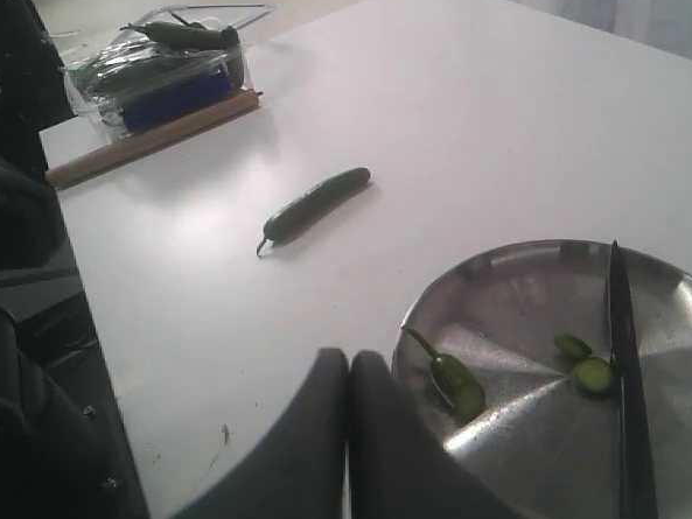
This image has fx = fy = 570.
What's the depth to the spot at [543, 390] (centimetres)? 40.8 cm.
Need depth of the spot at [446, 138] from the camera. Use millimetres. 665 mm.
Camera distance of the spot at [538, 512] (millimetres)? 359 mm.
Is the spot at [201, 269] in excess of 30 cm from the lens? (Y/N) Y.
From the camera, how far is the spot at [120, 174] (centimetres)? 77.7 cm.
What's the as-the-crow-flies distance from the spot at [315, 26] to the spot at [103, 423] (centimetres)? 71.6 cm.
